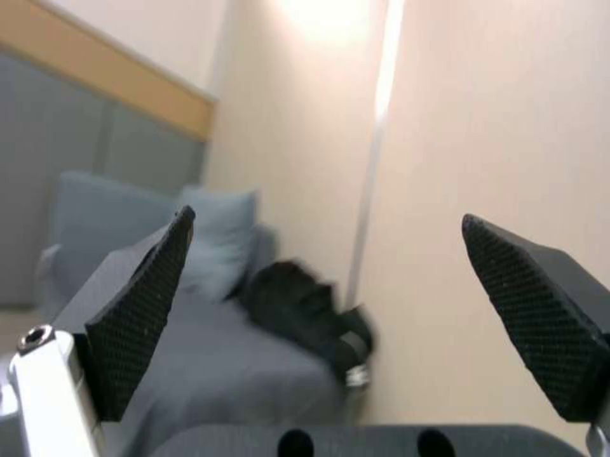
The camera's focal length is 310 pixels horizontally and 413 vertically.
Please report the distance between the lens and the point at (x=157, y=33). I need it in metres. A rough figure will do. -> The camera is 1.74 metres from the point at (x=157, y=33).
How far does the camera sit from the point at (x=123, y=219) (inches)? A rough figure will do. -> I'd say 63 inches.
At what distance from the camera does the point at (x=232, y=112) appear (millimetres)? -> Its depth is about 1823 millimetres.
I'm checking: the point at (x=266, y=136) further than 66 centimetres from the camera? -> Yes
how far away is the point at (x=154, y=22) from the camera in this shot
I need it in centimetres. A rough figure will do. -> About 172 centimetres from the camera.
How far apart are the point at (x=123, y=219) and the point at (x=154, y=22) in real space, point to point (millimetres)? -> About 845 millimetres apart.
